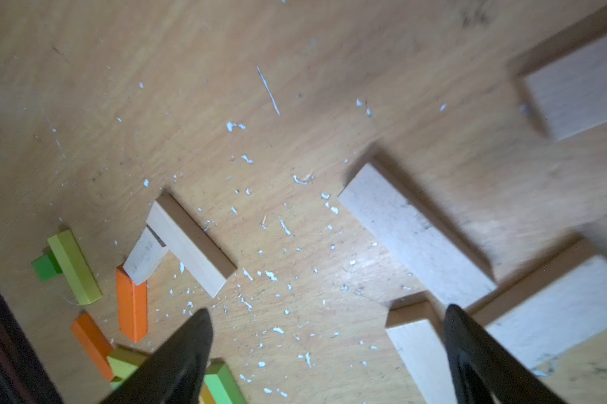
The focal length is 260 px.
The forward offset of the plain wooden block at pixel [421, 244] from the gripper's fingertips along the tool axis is 47 millimetres.
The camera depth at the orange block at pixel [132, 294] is 277 millimetres.
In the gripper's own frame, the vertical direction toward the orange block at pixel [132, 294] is down.
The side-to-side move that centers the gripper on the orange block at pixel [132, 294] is 199 millimetres left.
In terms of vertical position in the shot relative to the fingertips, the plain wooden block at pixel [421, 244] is further up.
